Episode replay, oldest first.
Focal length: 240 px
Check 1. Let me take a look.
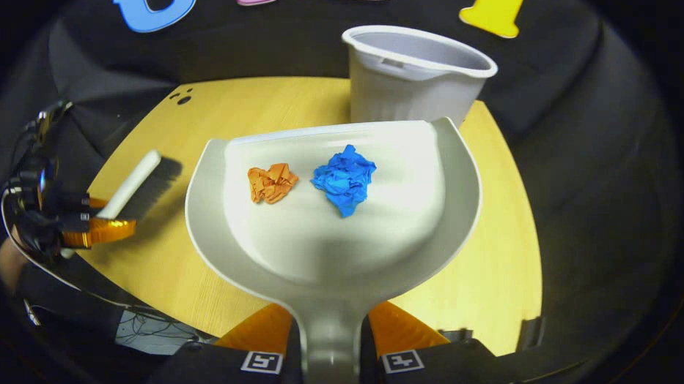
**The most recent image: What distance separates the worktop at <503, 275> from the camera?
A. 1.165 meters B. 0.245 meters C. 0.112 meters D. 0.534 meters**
B

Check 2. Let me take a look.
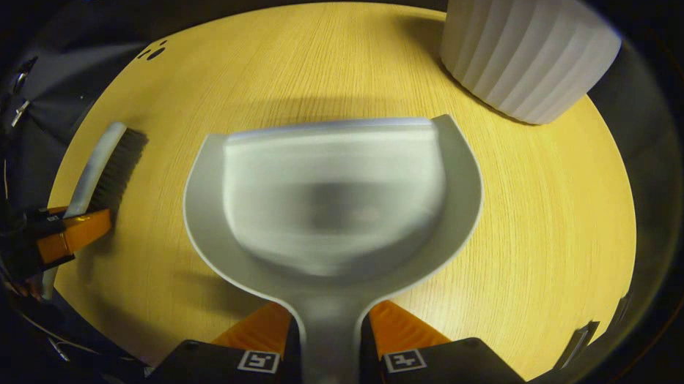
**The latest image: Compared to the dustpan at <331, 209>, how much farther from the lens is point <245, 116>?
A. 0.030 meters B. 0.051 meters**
B

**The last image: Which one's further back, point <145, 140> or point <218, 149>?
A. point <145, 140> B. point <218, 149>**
A

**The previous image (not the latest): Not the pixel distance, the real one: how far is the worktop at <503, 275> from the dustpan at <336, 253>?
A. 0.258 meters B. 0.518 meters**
A

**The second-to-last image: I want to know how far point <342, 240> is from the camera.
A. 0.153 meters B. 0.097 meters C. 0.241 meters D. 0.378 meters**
A

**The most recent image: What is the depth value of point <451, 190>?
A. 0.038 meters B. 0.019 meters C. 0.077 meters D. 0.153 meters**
D

